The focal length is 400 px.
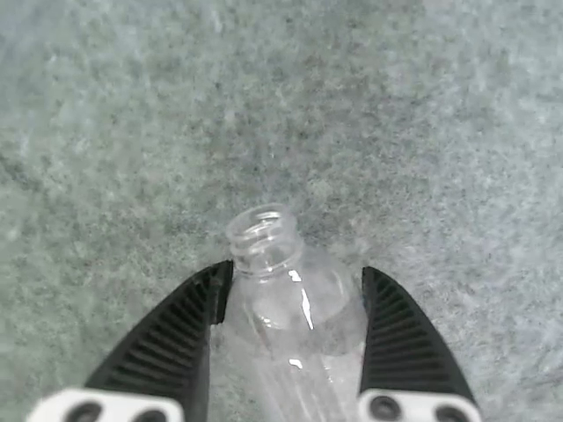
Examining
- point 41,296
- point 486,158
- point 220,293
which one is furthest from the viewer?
point 486,158

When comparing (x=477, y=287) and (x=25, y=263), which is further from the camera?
(x=477, y=287)

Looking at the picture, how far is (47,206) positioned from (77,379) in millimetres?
62

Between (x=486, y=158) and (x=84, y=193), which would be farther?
(x=486, y=158)

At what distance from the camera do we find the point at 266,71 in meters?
0.139

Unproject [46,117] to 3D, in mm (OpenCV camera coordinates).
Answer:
(-80, -31, 130)

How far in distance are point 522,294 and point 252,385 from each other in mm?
117

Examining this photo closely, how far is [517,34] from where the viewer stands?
15.2 cm

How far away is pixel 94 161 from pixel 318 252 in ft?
0.276

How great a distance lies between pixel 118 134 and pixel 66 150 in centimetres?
1.7

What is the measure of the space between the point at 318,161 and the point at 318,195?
0.042ft

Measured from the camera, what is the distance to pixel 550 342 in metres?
0.172

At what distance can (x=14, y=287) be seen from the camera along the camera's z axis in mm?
134

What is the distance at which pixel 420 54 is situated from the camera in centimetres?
14.8

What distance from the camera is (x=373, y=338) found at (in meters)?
0.097

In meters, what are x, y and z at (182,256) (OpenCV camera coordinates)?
(-0.039, 0.016, 0.143)

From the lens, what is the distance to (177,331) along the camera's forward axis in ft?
0.315

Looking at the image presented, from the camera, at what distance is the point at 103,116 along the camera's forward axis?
132mm

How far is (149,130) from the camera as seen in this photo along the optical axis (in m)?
0.135

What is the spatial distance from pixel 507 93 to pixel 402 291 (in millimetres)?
95

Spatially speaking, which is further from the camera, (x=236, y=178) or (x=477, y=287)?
(x=477, y=287)

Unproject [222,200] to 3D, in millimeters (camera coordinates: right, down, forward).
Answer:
(-25, -4, 142)

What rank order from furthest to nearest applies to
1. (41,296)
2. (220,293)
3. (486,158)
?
1. (486,158)
2. (41,296)
3. (220,293)
